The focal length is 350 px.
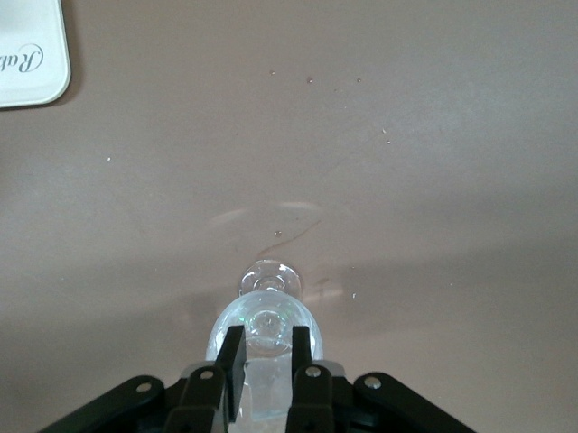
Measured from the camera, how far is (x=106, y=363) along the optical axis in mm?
384

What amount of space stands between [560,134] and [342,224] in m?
0.255

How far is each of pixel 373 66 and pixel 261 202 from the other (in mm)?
186

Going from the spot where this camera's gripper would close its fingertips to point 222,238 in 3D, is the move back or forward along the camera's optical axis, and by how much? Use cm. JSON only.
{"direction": "forward", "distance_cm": 21.3}

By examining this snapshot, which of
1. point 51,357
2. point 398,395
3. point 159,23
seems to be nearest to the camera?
point 398,395

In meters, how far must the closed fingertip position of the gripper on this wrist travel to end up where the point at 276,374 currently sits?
0.015

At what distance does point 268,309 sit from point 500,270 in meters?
0.321

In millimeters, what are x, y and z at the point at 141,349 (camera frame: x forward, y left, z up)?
(384, 166, -146)

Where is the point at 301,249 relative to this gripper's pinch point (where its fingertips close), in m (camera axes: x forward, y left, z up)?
(0.215, -0.022, 0.026)

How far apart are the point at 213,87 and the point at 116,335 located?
0.289m

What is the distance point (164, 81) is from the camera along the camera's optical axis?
14.28 inches

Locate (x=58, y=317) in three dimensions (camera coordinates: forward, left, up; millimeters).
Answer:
(379, 255, -110)

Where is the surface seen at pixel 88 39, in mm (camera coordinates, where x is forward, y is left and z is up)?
(358, 209, 185)

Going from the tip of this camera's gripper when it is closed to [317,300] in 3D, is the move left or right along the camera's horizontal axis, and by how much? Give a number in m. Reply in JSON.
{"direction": "right", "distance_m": 0.040}

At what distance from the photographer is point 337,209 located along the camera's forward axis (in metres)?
0.377

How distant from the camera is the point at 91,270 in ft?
1.234

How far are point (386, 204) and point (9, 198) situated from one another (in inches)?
15.88

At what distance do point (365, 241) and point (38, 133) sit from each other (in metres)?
0.365

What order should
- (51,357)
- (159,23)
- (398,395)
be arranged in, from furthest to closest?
(51,357), (159,23), (398,395)

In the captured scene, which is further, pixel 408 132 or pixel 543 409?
pixel 543 409

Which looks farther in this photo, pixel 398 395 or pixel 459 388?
pixel 459 388

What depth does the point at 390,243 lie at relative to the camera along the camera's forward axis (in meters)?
0.381

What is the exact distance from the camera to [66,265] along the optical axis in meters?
0.375

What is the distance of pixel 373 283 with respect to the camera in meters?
0.384

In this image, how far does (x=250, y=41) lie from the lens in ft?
1.186

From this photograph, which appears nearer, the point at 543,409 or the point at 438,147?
the point at 438,147

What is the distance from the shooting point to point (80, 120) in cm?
36.4
